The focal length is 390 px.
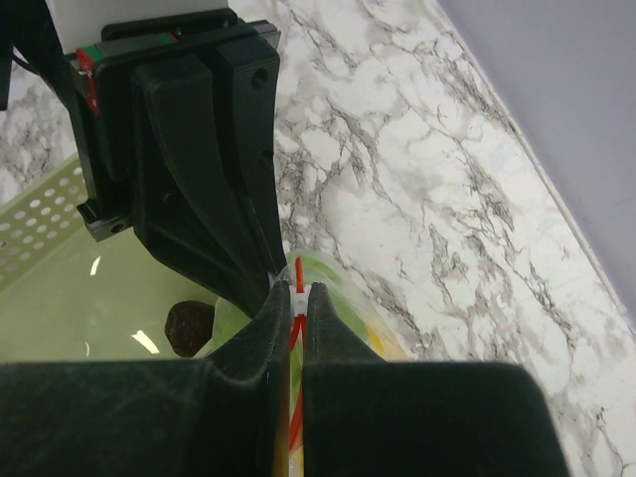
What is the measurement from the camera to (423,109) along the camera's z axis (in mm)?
501

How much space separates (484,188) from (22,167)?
52.7cm

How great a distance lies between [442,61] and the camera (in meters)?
0.532

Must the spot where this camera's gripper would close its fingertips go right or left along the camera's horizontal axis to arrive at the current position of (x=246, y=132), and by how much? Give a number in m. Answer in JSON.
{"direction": "left", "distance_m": 0.021}

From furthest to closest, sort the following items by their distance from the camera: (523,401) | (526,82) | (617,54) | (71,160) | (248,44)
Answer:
(526,82) > (617,54) > (71,160) > (248,44) > (523,401)

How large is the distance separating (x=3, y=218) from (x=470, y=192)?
1.544 ft

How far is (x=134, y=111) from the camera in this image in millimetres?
122

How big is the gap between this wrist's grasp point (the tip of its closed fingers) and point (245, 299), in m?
0.043

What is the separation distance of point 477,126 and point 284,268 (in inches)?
16.75

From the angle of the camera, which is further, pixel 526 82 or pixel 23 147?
pixel 526 82

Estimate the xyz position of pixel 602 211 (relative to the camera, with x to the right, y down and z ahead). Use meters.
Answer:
(0.322, -0.034, 0.440)

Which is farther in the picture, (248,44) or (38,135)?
(38,135)

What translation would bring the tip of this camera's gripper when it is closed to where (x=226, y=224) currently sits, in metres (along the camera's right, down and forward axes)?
(-0.031, -0.026, 0.003)

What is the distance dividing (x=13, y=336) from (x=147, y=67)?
37.1 cm

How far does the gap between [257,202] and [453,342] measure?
321 millimetres

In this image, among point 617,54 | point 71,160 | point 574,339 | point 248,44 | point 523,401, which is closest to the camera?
point 523,401

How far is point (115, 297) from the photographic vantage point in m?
0.381

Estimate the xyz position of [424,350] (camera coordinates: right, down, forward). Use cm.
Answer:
(10.7, 11.3, 40.0)

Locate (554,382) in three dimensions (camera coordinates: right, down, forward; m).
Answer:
(0.244, 0.148, 0.403)

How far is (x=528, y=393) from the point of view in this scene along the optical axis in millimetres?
32

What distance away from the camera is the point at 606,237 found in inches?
17.52

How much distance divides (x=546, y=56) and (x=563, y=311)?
0.293 m

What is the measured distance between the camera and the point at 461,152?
0.485 m

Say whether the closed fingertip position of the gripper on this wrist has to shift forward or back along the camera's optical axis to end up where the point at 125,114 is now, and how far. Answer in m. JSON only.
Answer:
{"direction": "back", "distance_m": 0.026}

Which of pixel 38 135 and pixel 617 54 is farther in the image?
pixel 38 135

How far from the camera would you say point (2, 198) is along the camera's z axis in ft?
1.333

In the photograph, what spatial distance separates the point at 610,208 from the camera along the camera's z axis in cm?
43.0
